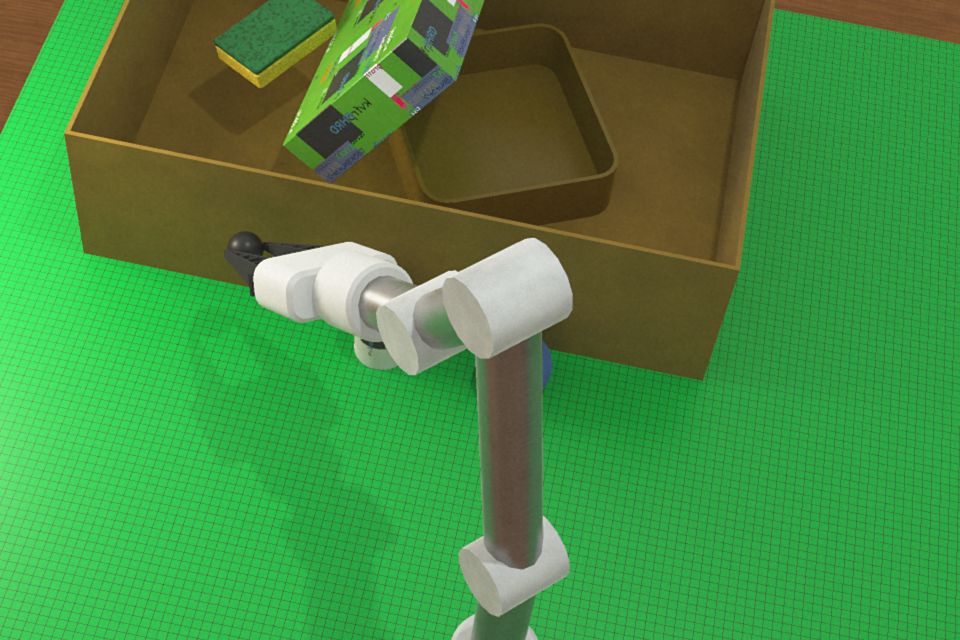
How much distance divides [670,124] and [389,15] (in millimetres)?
375

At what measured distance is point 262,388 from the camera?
1581mm

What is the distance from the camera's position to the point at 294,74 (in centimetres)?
180.9

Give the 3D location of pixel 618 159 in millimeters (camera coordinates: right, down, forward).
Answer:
(136, -157, 1698)

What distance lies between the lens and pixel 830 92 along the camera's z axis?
6.112 feet

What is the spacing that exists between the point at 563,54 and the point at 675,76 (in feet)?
0.442

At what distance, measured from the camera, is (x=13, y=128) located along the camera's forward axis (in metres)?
1.738

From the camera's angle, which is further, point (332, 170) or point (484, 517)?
point (332, 170)

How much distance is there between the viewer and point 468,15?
1.557 m

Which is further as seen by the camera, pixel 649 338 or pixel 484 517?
pixel 649 338

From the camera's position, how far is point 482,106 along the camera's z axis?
180.1 cm

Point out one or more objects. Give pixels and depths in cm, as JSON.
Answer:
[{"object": "sponge", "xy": [275, 38], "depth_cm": 167.4}]

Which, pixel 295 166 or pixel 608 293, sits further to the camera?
pixel 295 166

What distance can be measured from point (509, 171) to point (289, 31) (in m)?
0.261

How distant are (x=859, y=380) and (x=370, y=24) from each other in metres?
0.569

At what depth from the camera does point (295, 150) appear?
5.168 feet

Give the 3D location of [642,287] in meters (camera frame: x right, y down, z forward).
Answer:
(0.144, -0.029, 1.533)

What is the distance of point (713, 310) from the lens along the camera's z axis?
5.052ft
